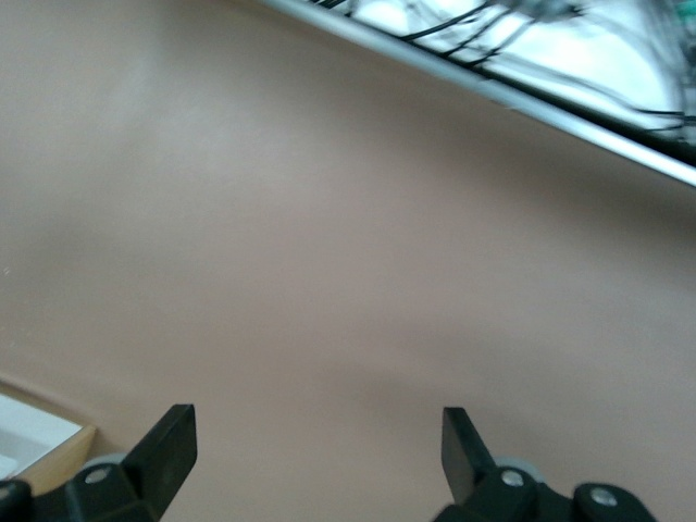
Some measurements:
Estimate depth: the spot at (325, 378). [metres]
Looks like 0.507 m.
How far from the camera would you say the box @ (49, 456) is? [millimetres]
That's 439 mm.
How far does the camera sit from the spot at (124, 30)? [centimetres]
Somewhere near 47.9 cm.
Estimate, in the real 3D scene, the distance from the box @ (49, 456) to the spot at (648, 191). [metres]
I get 0.726 m.
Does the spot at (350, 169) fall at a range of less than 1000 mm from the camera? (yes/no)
Yes
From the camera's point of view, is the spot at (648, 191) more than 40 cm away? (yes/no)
Yes
